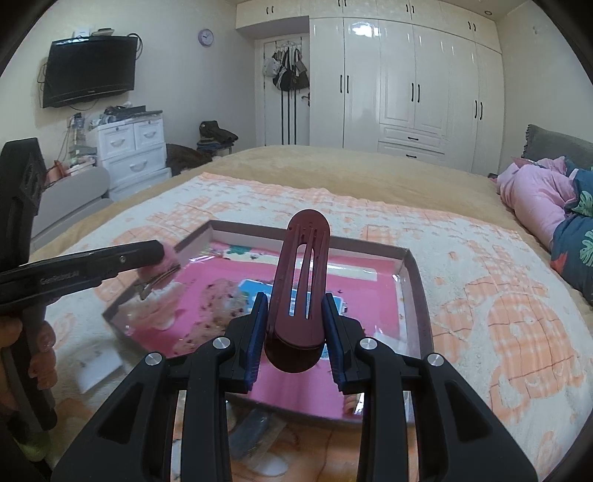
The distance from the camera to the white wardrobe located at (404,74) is 175 cm.
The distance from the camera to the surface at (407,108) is 195 cm.
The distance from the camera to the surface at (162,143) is 134 cm.
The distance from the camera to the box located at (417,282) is 23 cm.
